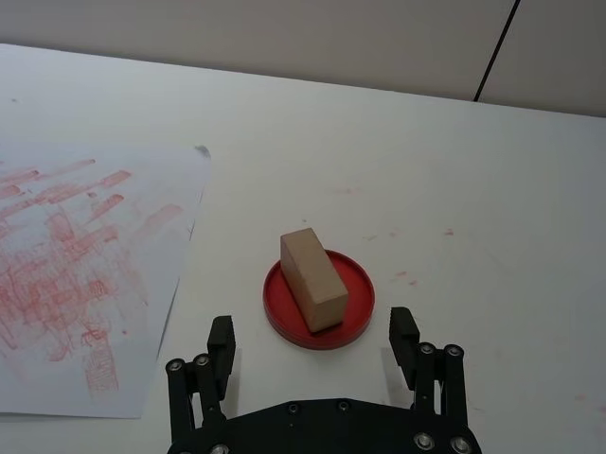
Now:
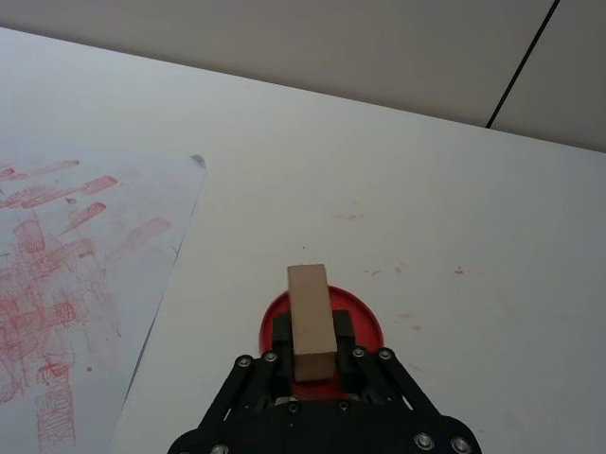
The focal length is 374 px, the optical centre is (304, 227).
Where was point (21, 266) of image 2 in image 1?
[55, 252]
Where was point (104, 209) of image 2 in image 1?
[122, 200]
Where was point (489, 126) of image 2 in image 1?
[476, 99]
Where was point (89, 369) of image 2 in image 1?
[124, 332]
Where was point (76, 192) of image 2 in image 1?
[95, 187]
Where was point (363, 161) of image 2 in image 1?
[355, 141]
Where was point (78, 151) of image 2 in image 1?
[93, 151]
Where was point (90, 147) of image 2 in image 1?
[103, 146]
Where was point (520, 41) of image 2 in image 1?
[497, 16]
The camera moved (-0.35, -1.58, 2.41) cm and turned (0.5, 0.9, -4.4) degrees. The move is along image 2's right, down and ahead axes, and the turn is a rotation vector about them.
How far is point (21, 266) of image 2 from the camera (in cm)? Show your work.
In image 1: (55, 252)
Lens distortion: small
Without the rotation = (55, 252) rotated by (-0.5, -0.9, 4.4) degrees = (45, 236)
Parallax in y = 236 - 266 = -30 px
Pixels from centre = 236 - 227 = 9 px
Depth = (focal length * move down - pixels from centre * move ahead) / parallax = (374 * (-1.58) - 9 * 2.41) / (-30) = (-590.92 - 21.69) / (-30) = -612.61 / (-30) = 20.4 cm
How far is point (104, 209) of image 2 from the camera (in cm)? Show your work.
In image 1: (122, 200)
Lens distortion: small
Without the rotation = (122, 200) rotated by (-0.5, -0.9, 4.4) degrees = (117, 189)
Parallax in y = 189 - 209 = -20 px
Pixels from centre = 189 - 227 = -38 px
Depth = (focal length * move down - pixels from centre * move ahead) / parallax = (374 * (-1.58) - (-38) * 2.41) / (-20) = (-590.92 - (-91.58)) / (-20) = -499.34 / (-20) = 25.0 cm
